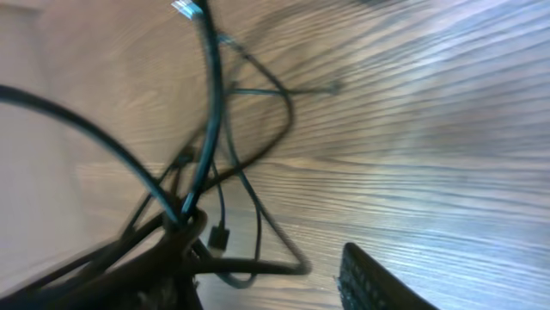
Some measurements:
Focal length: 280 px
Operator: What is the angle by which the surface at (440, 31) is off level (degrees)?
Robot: approximately 0 deg
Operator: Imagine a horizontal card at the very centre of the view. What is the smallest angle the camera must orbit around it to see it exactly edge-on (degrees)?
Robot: approximately 52 deg
